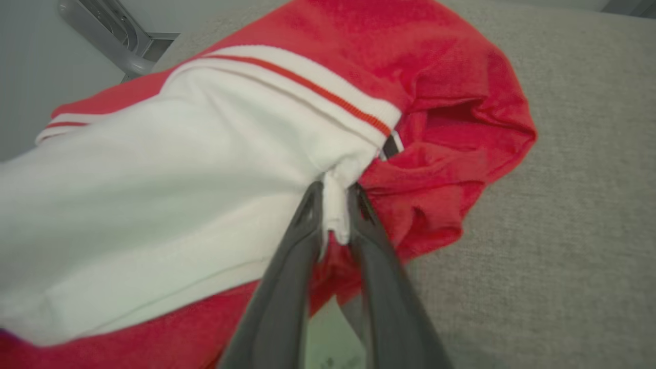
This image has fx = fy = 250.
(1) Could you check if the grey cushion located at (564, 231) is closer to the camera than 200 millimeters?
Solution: Yes
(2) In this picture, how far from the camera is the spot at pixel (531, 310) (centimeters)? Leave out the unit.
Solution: 8.6
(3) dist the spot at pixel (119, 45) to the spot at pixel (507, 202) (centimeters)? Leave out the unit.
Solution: 71.5
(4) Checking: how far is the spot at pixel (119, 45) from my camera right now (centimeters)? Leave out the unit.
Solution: 50.9
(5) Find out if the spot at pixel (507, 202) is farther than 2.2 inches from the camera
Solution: Yes
